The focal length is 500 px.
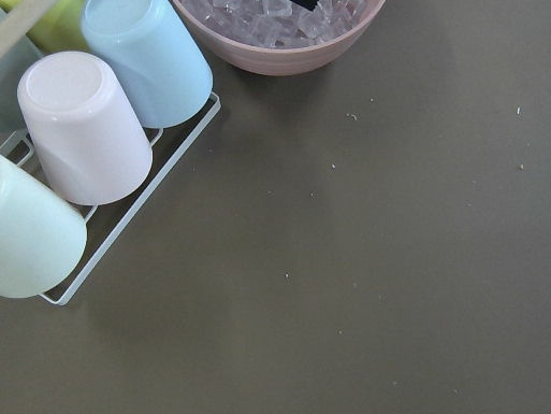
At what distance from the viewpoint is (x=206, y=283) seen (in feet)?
1.415

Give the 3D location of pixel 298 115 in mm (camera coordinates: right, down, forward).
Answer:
(22, -88, 480)

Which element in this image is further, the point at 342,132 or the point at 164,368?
the point at 342,132

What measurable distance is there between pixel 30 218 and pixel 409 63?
0.374 metres

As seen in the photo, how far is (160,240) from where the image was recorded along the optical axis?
442 millimetres

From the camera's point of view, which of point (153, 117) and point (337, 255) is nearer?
point (153, 117)

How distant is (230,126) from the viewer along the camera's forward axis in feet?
1.560

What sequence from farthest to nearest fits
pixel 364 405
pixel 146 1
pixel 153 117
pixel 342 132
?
pixel 342 132 > pixel 364 405 > pixel 153 117 > pixel 146 1

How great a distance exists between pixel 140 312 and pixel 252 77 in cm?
24.2

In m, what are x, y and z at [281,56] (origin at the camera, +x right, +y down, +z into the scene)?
(0.005, -0.119, 0.396)

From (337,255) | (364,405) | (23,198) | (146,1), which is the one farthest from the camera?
(337,255)

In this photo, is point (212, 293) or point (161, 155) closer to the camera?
point (212, 293)

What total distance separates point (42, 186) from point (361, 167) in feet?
0.885

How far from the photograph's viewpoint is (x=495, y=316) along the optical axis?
42.5 centimetres

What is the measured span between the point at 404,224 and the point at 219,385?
21.2 centimetres

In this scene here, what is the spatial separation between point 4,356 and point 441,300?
366 millimetres

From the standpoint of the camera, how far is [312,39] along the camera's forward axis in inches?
17.59

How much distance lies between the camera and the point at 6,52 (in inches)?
12.00

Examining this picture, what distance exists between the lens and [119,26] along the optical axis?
316 millimetres

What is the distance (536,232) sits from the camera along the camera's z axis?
44.8 cm

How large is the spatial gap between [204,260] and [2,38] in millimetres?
223

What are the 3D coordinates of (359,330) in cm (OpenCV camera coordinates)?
(7.1, 10.5, 42.1)

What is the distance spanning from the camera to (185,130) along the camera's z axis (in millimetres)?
471
